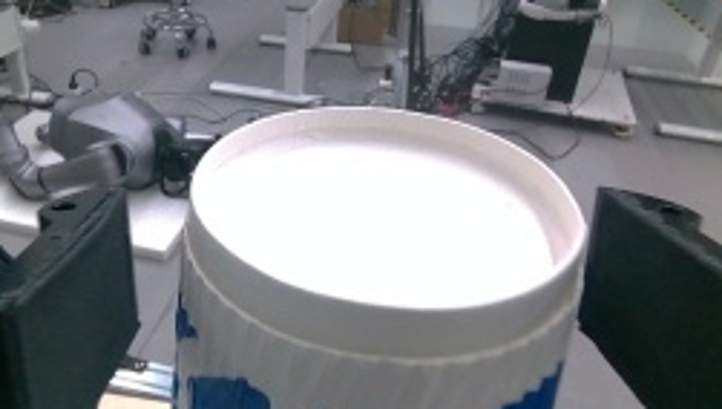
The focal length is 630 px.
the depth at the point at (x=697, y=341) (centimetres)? 8.4 cm
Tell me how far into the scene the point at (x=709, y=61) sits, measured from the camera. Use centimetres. 326.7 cm
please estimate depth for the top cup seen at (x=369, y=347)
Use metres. 0.062 m
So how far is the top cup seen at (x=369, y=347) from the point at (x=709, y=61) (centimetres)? 370.3 cm
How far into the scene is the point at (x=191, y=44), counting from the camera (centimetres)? 308.6 cm
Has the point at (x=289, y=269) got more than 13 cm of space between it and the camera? Nope
